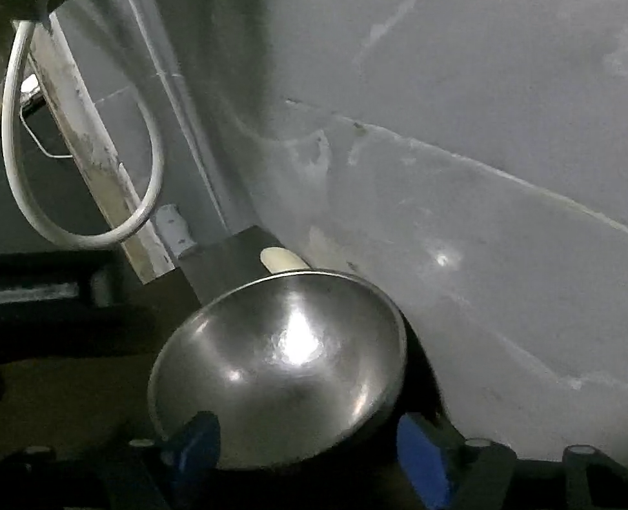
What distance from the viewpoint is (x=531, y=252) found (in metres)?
0.11

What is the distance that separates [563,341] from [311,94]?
0.13m

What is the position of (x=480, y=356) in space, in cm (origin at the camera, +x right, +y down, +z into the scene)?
(5.9, 3.5, 16.1)

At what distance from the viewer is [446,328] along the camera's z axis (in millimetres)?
176

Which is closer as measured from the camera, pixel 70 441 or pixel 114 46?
pixel 70 441

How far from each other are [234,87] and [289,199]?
8.0cm

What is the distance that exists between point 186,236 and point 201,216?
0.660 ft

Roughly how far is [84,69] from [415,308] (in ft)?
1.67

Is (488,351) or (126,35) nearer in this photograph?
(488,351)

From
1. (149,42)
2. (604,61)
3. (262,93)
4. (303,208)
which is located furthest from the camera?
(149,42)

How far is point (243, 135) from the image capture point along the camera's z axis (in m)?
0.32

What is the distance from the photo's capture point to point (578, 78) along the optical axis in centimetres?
7.5

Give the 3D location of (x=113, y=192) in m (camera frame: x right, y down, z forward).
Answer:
(-0.264, -0.087, 0.595)

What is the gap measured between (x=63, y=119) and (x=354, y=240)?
1.611ft

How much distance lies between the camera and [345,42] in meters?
0.14

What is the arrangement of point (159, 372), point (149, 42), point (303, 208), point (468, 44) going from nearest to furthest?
1. point (468, 44)
2. point (159, 372)
3. point (303, 208)
4. point (149, 42)

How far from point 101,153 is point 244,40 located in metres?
0.41

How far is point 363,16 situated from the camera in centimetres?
12.9

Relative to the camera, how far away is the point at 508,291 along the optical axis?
0.13 meters

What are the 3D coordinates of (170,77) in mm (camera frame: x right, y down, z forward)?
(-154, -196, 483)

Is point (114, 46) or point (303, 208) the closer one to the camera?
point (303, 208)

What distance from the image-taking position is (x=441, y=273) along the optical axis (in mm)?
162

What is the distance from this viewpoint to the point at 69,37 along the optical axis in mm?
481
